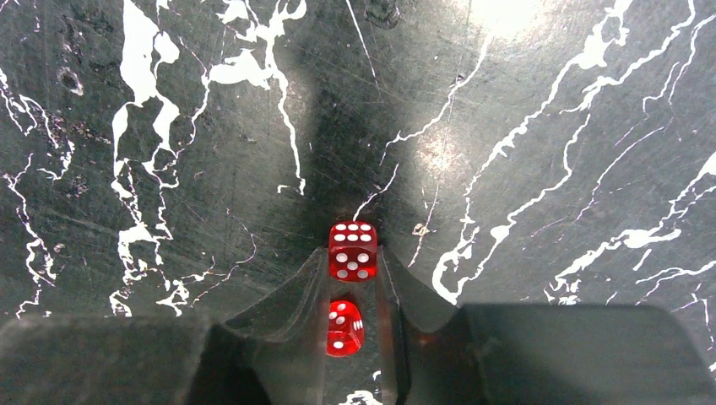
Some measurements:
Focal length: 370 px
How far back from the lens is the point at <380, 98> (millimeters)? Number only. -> 121
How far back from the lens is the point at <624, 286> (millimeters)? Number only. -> 160
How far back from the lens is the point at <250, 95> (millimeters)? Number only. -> 121
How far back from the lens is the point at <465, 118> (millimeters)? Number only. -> 124
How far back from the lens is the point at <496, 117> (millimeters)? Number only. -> 123
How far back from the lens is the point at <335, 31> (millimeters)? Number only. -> 111
